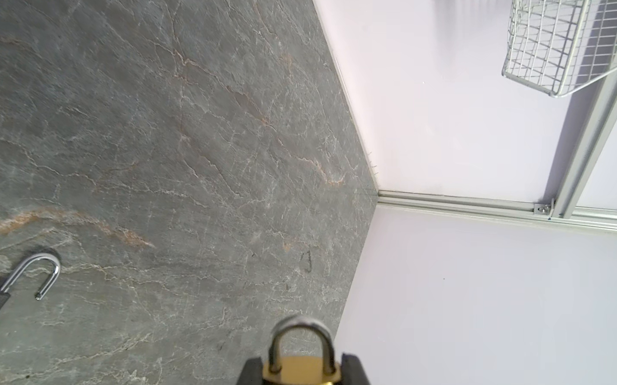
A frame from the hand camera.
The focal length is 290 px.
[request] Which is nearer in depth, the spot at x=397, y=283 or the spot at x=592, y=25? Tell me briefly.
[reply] Closer: the spot at x=592, y=25
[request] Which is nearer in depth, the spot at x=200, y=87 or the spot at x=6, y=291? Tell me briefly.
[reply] Closer: the spot at x=6, y=291
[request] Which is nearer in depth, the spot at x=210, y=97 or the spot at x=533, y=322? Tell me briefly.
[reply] Closer: the spot at x=210, y=97
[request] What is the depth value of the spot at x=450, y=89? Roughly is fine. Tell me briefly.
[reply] The camera is 54 cm from the spot at x=450, y=89.
